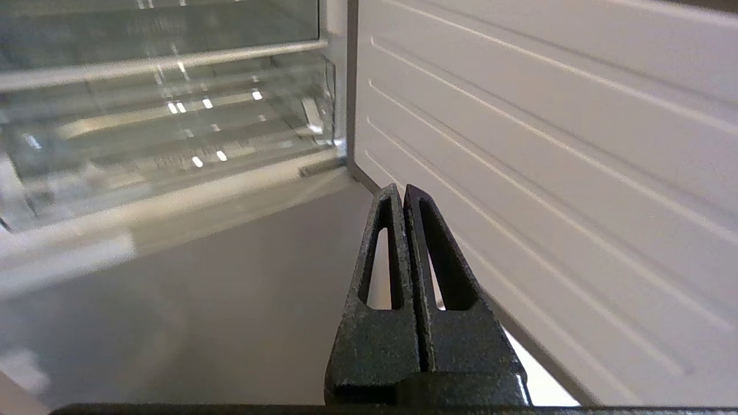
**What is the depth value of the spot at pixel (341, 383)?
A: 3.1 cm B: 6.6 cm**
B

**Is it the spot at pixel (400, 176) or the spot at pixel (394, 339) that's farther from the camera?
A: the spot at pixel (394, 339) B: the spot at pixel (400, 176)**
B

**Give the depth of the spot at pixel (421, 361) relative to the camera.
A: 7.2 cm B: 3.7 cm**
A

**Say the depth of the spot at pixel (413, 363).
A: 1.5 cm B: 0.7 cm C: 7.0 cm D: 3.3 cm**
C

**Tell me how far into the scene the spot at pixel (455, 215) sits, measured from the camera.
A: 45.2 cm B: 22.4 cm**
A

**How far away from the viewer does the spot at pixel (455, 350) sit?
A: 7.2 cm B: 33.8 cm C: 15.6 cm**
A

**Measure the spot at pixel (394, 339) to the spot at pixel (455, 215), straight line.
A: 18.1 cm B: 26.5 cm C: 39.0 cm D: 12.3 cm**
C

